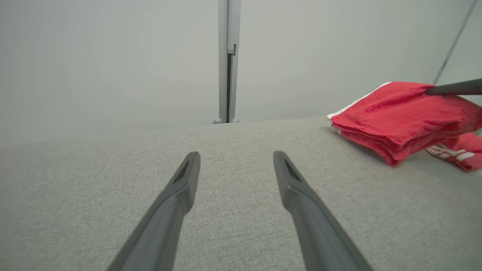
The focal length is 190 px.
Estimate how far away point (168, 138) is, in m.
0.346
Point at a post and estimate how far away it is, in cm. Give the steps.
Location: (226, 56)
Edge pixels: (218, 61), (237, 62)
Apparent size = √((237 − 218)² + (62 − 61)²) = 19 px
Actual size ≈ 6.6 cm
Depth = focal length × actual size ÷ apparent size = 190 × 6.6 ÷ 19 = 66.0 cm
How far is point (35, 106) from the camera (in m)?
0.561
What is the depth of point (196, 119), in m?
0.733
